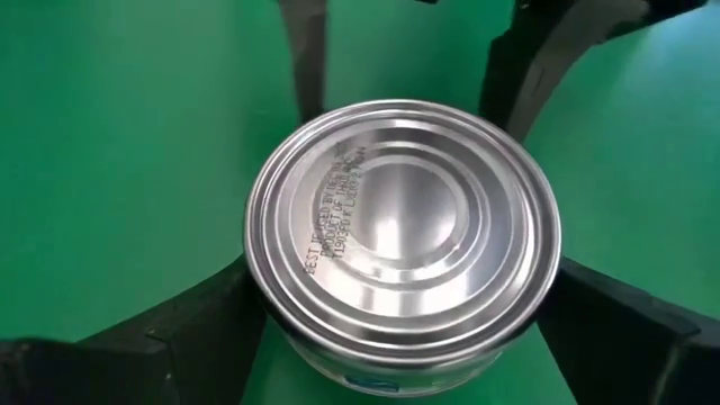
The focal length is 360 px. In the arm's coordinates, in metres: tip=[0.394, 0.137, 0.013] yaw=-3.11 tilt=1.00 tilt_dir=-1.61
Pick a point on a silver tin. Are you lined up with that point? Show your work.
Silver tin: pixel (403, 218)
Going straight down, the gripper lands at: (399, 265)
Offset right in the picture ≈ -0.003 m
Offset up in the picture ≈ 0.003 m
Picture right, in the arm's axes = (cos(yaw), sin(yaw)) = (cos(-3.11), sin(-3.11)) = (-1.000, -0.032)
Picture up, in the arm's axes = (-sin(yaw), cos(yaw)) = (0.032, -1.000)
Move = offset right × picture right + offset up × picture up = -0.003 × (-1.000, -0.032) + 0.003 × (0.032, -1.000) = (0.003, -0.003) m
Goal = tip + move = (0.394, 0.137) + (0.003, -0.003) = (0.397, 0.134) m
Length of the move = √(0.003² + (-0.003)²) = 0.004 m
Lined up (within 0.02 m)? 0.004 < 0.02, so yes
